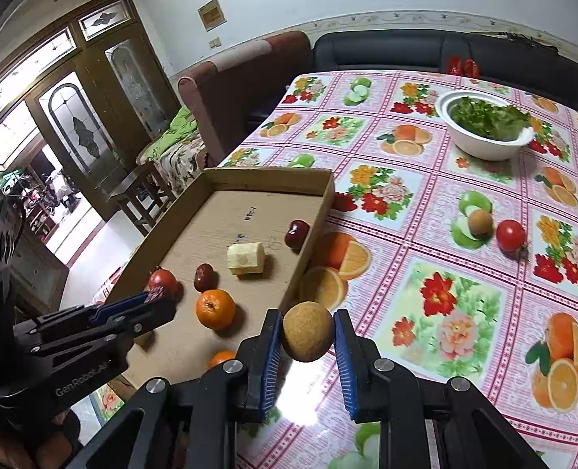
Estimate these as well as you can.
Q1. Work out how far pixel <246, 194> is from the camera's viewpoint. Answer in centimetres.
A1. roughly 35.1 centimetres

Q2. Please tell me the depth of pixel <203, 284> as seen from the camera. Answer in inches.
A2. roughly 9.6 inches

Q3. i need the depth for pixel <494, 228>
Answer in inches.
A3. roughly 8.0 inches

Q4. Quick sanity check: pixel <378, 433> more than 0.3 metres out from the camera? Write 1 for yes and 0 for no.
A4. 0

